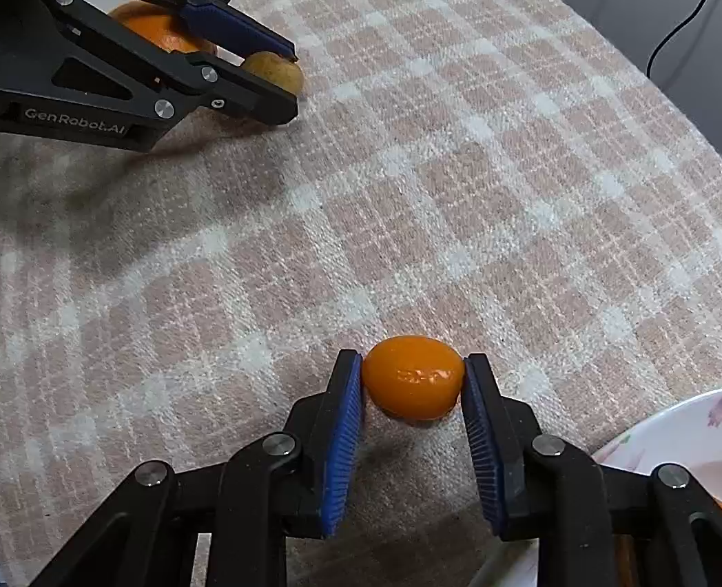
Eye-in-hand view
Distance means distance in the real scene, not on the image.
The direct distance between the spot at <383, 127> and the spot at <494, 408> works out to 125 mm.
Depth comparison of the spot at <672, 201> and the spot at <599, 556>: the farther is the spot at <672, 201>.
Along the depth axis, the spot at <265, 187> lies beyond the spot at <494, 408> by 73 mm.
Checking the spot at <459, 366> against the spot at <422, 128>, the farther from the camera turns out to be the spot at <422, 128>.
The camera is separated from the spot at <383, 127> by 169 mm.
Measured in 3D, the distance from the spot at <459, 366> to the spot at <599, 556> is 70 mm.
